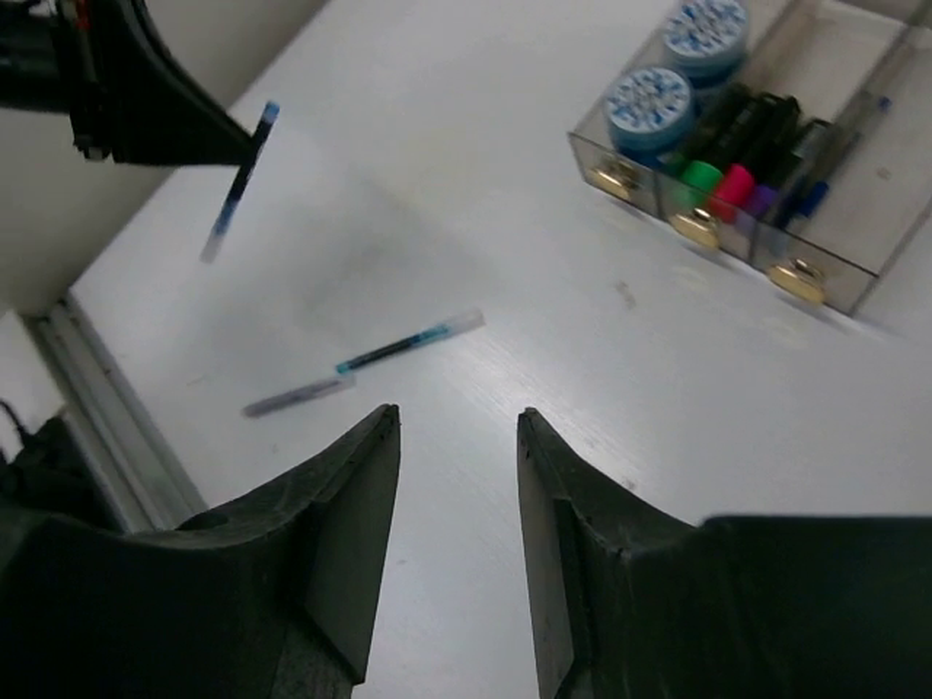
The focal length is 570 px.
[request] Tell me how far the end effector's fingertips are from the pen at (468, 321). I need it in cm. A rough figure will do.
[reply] 35 cm
